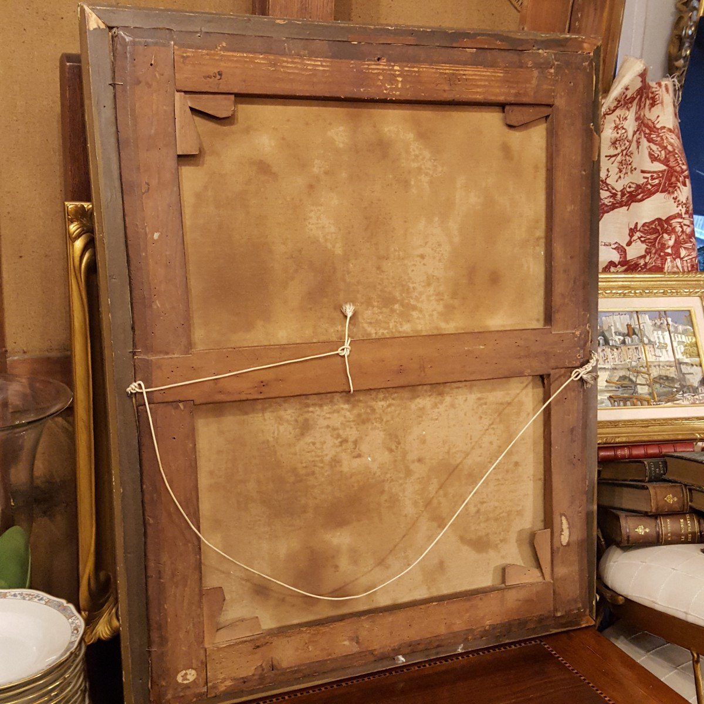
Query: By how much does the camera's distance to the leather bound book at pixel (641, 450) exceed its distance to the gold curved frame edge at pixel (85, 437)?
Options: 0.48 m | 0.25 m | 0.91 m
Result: 0.25 m
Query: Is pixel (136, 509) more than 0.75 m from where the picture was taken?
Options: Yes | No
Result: Yes
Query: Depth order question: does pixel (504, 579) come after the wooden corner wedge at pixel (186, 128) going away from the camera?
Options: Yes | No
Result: Yes
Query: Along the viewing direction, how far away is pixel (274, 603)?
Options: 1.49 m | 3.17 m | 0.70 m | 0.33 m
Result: 1.49 m
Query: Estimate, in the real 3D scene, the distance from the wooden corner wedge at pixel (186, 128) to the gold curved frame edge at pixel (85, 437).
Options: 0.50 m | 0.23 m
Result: 0.50 m
